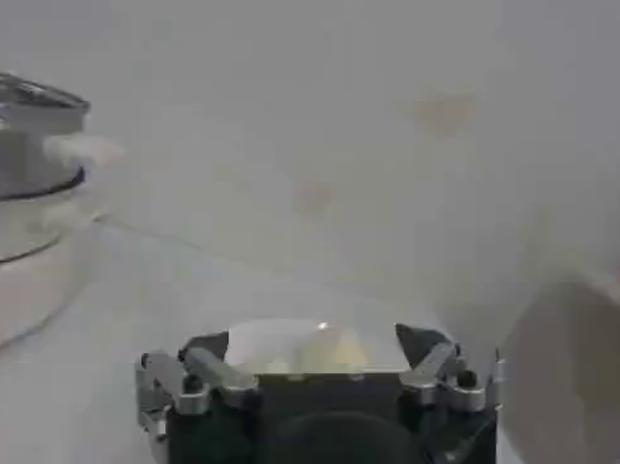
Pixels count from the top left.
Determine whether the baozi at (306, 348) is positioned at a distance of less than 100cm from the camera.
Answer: yes
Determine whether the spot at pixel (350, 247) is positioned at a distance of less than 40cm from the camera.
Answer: no
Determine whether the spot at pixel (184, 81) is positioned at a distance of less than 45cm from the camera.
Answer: no
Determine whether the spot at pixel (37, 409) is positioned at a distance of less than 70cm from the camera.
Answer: yes
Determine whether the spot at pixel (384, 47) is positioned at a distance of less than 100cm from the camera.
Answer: yes
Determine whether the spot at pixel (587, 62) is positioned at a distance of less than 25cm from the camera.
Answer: no
